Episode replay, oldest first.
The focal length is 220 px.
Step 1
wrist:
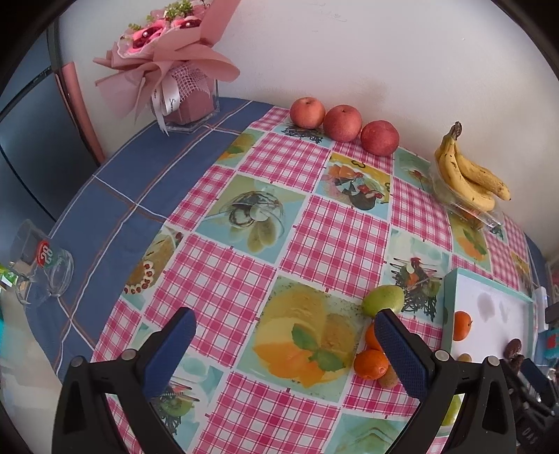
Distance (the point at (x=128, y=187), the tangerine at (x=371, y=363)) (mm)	440
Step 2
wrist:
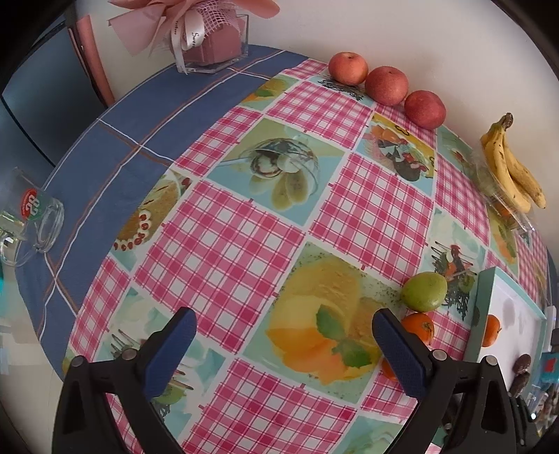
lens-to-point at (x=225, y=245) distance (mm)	186
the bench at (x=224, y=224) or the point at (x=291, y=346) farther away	bench at (x=224, y=224)
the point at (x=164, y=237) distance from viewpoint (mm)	183
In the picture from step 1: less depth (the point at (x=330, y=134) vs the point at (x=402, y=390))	point at (x=402, y=390)
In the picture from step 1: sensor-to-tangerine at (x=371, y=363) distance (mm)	171
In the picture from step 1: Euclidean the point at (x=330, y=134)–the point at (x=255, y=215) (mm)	236
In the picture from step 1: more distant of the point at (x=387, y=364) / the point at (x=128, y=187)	point at (x=128, y=187)
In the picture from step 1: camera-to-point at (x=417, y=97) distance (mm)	292
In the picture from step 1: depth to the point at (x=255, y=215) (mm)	279
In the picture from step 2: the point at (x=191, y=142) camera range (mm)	222
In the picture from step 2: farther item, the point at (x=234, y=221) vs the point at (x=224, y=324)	point at (x=234, y=221)
